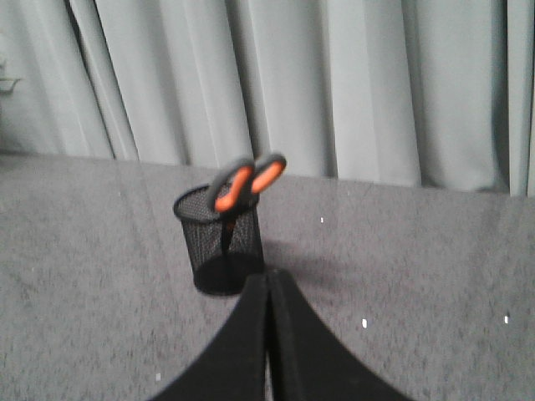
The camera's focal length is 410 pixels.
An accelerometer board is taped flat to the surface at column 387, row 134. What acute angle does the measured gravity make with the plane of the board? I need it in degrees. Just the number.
2
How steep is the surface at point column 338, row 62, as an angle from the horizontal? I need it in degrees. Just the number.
89
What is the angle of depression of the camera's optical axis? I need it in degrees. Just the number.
26
